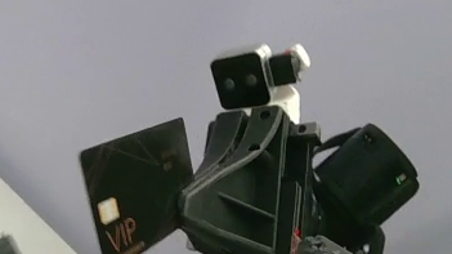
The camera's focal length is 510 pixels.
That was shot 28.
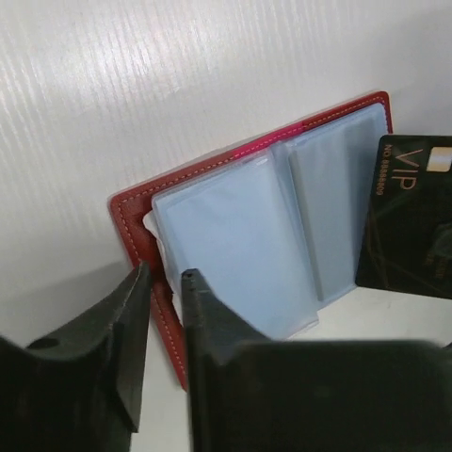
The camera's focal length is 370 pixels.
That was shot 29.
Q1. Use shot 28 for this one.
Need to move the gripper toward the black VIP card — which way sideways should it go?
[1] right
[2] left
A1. 2

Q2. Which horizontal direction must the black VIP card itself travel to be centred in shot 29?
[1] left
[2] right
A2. 1

